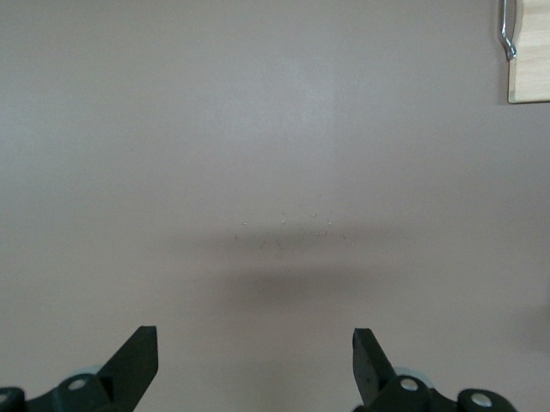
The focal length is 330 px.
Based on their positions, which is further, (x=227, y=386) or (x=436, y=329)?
(x=227, y=386)

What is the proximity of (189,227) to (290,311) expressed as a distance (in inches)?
8.47

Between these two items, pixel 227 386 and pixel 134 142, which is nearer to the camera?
pixel 134 142

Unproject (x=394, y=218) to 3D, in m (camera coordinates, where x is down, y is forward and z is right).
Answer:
(0.014, 0.516, 0.182)

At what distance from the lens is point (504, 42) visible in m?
0.464

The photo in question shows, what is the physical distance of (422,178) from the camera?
505mm

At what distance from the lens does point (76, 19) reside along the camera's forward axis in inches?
19.51

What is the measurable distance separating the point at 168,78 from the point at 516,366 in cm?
72.2

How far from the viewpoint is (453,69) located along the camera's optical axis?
1.564ft

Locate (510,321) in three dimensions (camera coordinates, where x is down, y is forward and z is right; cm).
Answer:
(18.0, 53.1, 37.4)

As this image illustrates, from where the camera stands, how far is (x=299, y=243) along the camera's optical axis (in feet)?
1.742

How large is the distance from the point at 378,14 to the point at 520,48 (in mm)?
201

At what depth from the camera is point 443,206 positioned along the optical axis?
50.9 centimetres

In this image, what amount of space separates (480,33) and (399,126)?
0.550 ft

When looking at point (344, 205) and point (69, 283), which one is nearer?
point (344, 205)

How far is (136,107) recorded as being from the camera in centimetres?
51.1

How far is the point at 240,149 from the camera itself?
1.682ft

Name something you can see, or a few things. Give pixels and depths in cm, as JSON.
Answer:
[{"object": "board", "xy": [528, 81], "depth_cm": 46.4}]
